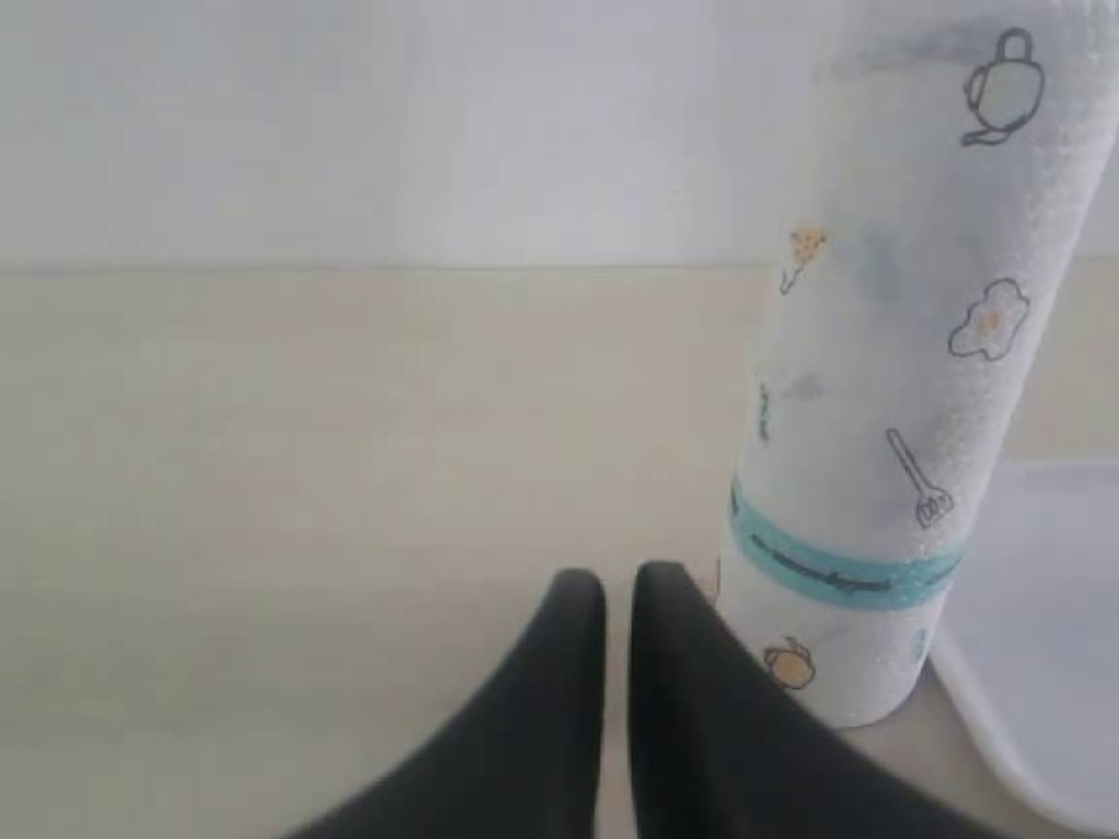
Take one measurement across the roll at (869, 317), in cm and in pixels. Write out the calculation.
Real span ~ 7.4 cm
Endpoints: (777, 284), (1026, 374)
Span in pixels = sqrt((1026 - 777)**2 + (374 - 284)**2) = 265 px
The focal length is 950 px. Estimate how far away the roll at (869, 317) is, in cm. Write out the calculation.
Depth = focal length * real span / span in pixels = 950 * 7.4 / 265 = 26.5 cm
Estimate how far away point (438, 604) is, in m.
0.391
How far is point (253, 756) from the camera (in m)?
0.327
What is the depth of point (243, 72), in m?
0.587
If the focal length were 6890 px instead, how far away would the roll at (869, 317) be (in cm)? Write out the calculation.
Depth = focal length * real span / span in pixels = 6890 * 7.4 / 265 = 192.4 cm
